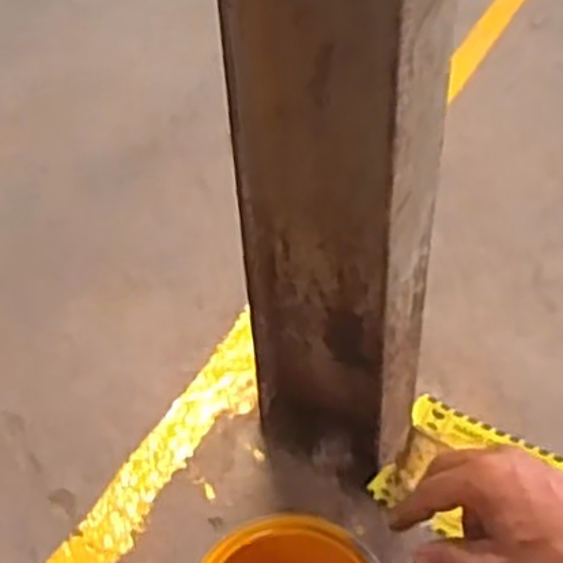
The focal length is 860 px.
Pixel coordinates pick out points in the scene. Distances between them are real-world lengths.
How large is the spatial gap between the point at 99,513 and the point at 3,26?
1.13m

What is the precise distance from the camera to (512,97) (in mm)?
1375

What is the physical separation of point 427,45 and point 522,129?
0.82m

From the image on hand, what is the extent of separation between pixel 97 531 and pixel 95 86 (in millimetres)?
834

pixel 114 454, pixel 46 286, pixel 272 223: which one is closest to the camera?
pixel 272 223

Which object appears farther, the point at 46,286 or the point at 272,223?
the point at 46,286

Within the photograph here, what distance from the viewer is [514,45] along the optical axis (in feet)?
4.79

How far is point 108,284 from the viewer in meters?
1.16

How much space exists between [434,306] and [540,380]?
0.503ft

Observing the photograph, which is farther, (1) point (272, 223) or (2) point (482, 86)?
(2) point (482, 86)

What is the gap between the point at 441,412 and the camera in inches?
39.39

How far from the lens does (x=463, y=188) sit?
1256 millimetres

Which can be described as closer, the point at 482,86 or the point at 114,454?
the point at 114,454

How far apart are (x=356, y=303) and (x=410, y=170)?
0.671 feet

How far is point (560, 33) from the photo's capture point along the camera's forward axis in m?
1.49

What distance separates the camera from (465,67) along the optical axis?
1.40 metres

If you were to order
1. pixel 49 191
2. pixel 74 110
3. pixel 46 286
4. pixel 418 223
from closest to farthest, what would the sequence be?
pixel 418 223
pixel 46 286
pixel 49 191
pixel 74 110

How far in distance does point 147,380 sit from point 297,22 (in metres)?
0.58

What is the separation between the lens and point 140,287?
116.0cm

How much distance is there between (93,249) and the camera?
120.2 centimetres

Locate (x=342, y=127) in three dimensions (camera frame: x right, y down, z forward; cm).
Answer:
(4.6, -11.9, 65.5)

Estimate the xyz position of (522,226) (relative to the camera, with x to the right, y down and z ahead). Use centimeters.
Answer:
(33.4, -7.9, 121.2)

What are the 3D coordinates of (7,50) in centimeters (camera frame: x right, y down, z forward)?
(-53.1, -44.6, 160.5)
